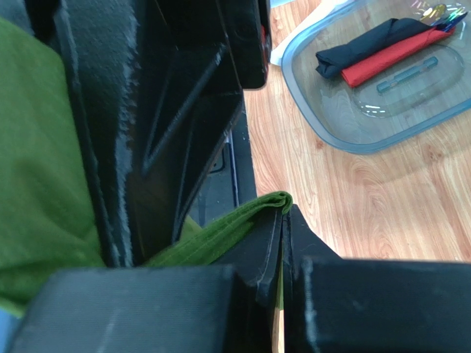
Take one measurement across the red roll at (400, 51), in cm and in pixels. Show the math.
Real size ≈ 17.0 cm
Endpoints: (344, 80), (442, 31)
Apparent size = √((442 - 344)² + (80 - 31)²) = 110 px
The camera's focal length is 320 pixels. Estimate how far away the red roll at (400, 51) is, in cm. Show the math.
Distance = focal length · real size / apparent size = 320 · 17.0 / 110 = 49.5 cm
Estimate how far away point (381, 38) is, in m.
0.504
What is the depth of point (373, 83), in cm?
52.4
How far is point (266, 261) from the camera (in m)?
0.082
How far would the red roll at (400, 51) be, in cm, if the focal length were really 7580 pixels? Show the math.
Distance = focal length · real size / apparent size = 7580 · 17.0 / 110 = 1171.5 cm
